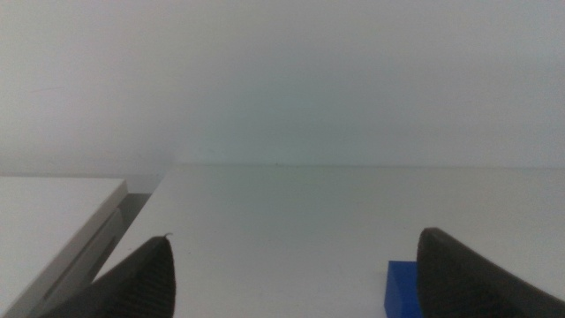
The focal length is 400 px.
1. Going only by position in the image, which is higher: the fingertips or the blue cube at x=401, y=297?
the fingertips
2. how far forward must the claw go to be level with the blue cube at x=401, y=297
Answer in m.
0.159
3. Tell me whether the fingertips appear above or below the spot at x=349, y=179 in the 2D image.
below
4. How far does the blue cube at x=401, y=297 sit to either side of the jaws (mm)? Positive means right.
+91
